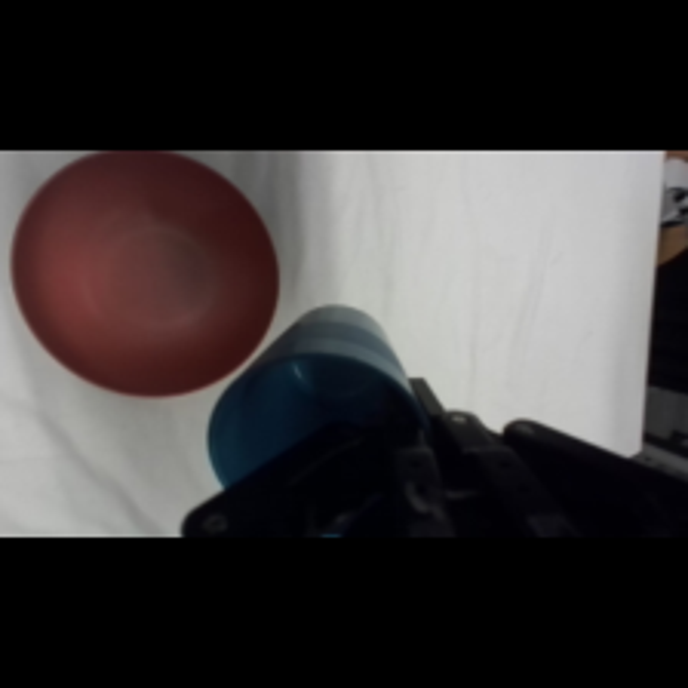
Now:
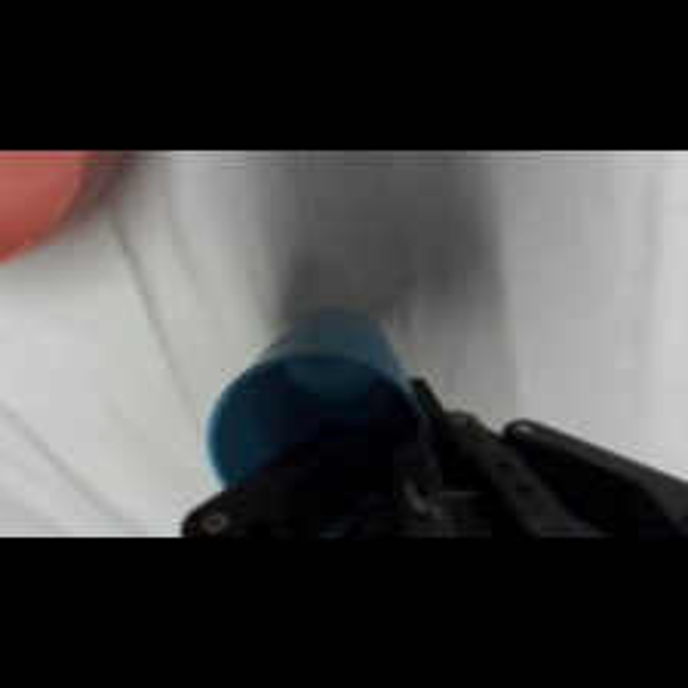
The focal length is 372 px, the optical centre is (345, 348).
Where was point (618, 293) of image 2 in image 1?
[462, 385]
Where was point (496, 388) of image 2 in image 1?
hidden
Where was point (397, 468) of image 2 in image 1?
on the gripper
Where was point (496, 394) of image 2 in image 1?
hidden
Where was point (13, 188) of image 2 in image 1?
[158, 331]
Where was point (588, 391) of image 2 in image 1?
hidden
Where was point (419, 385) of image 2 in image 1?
on the gripper
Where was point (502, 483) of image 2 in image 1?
on the gripper
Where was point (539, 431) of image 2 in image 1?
on the gripper
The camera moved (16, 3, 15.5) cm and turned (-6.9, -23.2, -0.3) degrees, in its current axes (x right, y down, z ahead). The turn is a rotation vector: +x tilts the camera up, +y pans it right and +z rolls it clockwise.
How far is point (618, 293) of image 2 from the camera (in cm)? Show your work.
Match in image 1: (462, 385)
Lens distortion: small
Without the rotation = (462, 385) rotated by (6.9, 23.2, 0.3) degrees = (663, 344)
Shift in y = 344 - 293 = 51 px
Pixels from centre = 344 - 348 = -4 px
Depth = (focal length · move down - pixels from centre · move ahead) / shift = (372 · 3 - (-4) · 15.5) / 51 = (1116 - (-62)) / 51 = 1178 / 51 = 23.1 cm
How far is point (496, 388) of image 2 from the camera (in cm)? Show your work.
Match in image 1: hidden, so can't triangulate
Estimated depth ≈ 24.5 cm
